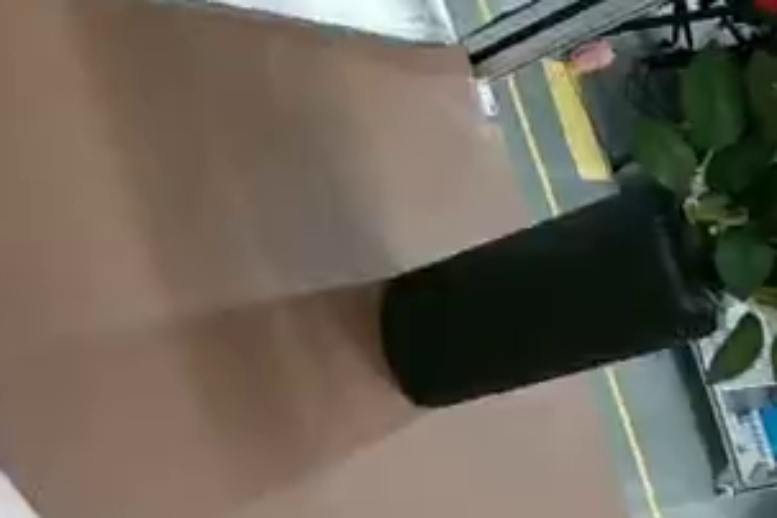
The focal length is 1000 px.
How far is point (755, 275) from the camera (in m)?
0.535
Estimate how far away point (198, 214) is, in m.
0.535
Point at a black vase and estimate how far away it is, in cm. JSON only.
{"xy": [609, 283], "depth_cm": 55.3}
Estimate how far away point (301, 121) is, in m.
0.641
